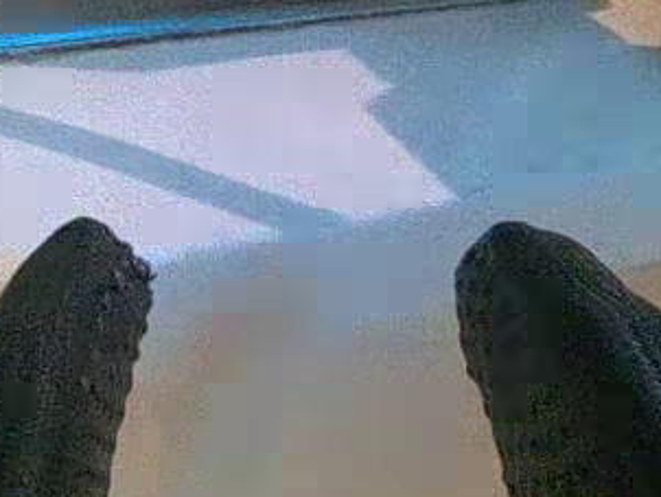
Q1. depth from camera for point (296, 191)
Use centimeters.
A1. 16.1

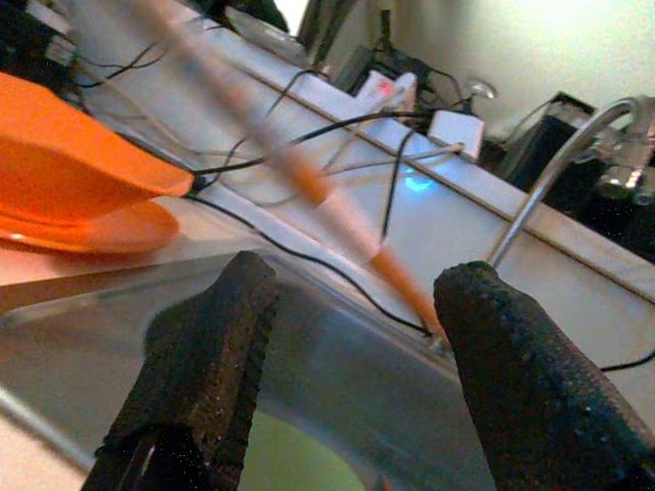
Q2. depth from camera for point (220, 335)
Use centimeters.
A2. 6.8

